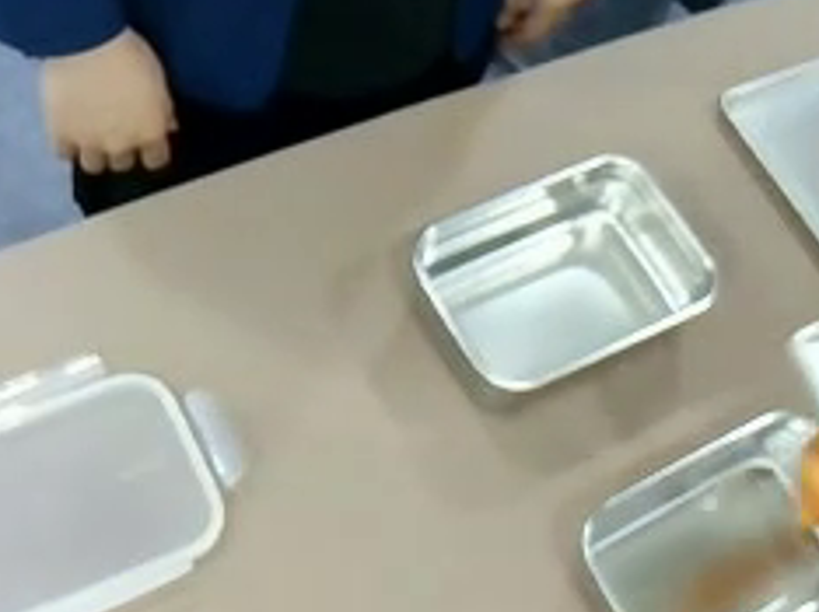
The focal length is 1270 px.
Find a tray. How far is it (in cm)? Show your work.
Location: (554, 274)
Endpoints: (525, 186), (605, 357)
Apparent size = √((605 - 525)² + (357 - 186)²) = 189 px
Actual size ≈ 12.7 cm
Distance = focal length × actual size / apparent size = 1270 × 12.7 / 189 = 85.3 cm
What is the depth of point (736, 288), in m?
0.870
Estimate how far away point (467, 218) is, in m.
0.805
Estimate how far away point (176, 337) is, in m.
0.813
